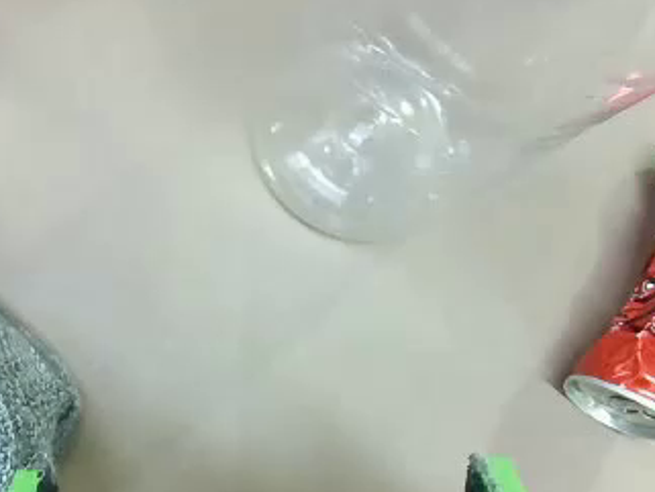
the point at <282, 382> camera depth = 25.5 cm.
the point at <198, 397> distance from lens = 24.6 cm.
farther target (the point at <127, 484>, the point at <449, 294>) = The point at <449, 294>.
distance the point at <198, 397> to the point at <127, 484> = 3.9 cm.
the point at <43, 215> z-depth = 24.4 cm.
